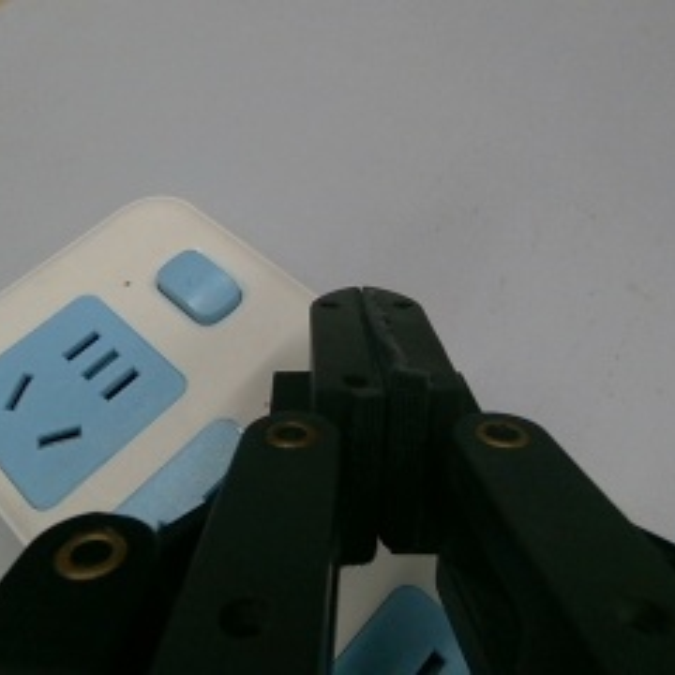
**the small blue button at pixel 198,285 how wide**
~11 mm

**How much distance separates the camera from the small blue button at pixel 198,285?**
~125 mm

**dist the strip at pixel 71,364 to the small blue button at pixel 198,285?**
~29 mm

